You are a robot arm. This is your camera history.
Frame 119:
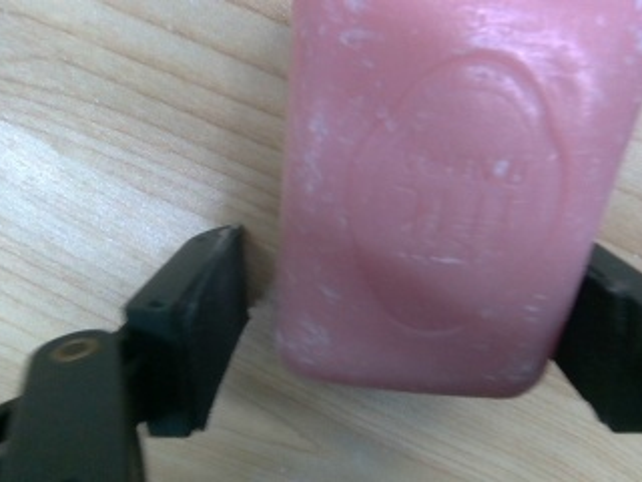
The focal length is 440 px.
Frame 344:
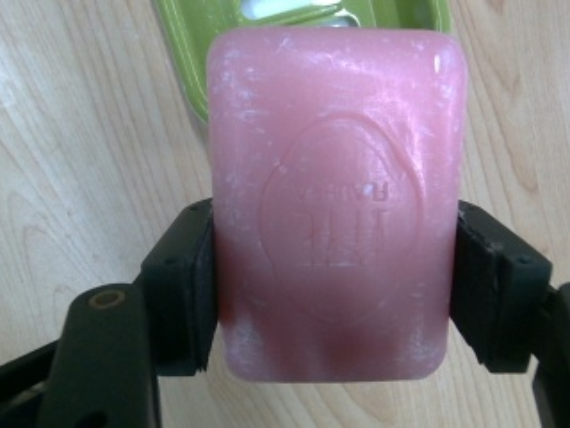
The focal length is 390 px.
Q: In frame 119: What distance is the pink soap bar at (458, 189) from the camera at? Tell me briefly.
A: Roughly 2.4 in.
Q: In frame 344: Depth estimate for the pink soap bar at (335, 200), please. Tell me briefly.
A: Close to 2.7 in.
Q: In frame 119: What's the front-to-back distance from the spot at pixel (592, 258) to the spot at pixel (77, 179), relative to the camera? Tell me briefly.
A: That's about 1.0 in.
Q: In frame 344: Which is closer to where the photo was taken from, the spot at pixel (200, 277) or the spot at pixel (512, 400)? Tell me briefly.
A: The spot at pixel (200, 277) is closest.
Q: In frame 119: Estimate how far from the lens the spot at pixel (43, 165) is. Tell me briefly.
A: 3.9 in, roughly.
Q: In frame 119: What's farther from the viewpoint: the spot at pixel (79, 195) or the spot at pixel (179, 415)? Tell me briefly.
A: The spot at pixel (79, 195) sits farther back.
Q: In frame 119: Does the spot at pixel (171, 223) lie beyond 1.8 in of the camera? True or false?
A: True
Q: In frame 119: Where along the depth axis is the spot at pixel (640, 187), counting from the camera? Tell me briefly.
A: I'd say 3.6 in.
